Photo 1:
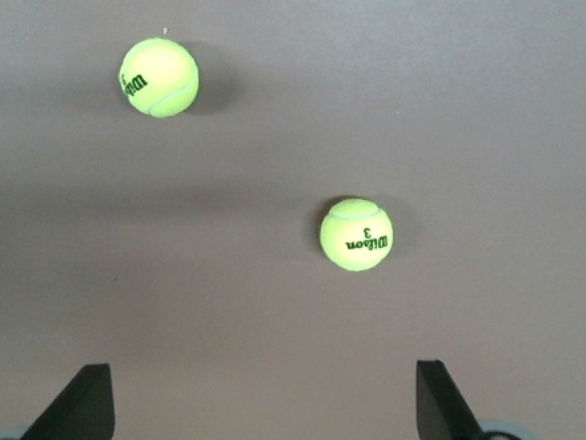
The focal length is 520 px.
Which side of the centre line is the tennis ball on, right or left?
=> Left.
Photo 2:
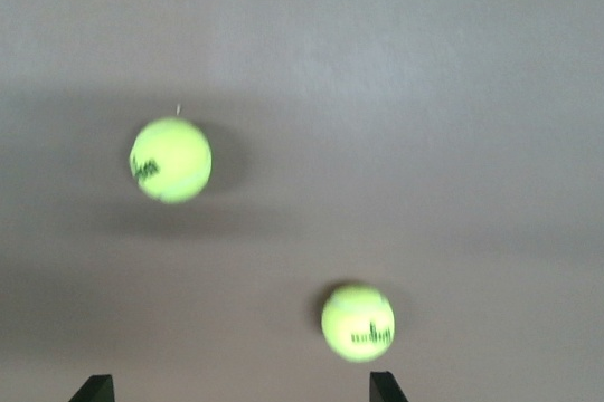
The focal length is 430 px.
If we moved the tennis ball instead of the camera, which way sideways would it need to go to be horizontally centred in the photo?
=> Right.
